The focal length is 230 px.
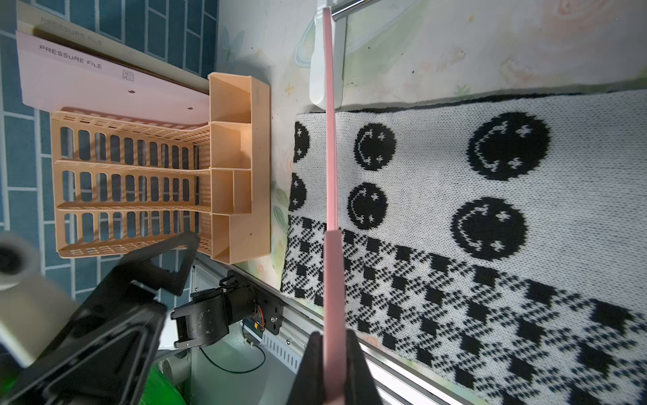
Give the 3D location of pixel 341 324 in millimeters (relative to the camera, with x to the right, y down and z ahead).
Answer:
(5, 35, 74)

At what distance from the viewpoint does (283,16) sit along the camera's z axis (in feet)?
1.441

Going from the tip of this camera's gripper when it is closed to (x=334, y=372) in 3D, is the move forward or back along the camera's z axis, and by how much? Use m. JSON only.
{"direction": "back", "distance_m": 0.025}

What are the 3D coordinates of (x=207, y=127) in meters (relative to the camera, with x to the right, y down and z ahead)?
(-0.234, -0.151, 0.447)

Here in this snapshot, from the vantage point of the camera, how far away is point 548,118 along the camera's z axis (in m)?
0.206

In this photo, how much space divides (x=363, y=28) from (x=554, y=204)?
0.319 meters

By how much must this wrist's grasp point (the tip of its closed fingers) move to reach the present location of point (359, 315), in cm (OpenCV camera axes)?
(4.7, 9.0, 23.0)

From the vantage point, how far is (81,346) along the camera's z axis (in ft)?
0.427

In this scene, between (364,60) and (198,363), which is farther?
(198,363)

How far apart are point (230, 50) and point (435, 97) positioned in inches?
20.08

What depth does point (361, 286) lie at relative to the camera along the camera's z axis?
0.325 meters

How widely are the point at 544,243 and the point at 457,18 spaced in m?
0.249

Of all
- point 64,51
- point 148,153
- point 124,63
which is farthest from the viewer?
point 148,153

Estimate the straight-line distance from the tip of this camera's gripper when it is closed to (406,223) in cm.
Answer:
21.8

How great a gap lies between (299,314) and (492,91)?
429 millimetres

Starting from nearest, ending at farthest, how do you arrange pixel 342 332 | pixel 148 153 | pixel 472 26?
1. pixel 342 332
2. pixel 472 26
3. pixel 148 153

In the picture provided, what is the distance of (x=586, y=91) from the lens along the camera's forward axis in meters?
0.207

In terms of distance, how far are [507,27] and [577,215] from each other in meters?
0.191

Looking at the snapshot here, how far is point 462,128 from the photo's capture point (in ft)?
0.807

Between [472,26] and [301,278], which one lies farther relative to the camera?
[301,278]

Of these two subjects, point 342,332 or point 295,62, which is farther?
point 295,62

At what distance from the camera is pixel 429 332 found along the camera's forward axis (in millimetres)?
273

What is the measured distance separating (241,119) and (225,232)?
0.220 m

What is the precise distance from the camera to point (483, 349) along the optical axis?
241 millimetres

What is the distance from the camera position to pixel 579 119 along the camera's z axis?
0.196 m

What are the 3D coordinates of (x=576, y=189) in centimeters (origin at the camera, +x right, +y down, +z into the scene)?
(21.8, -1.6, 19.8)

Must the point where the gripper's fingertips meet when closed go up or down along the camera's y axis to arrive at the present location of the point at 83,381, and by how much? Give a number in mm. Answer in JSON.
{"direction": "down", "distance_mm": 42}
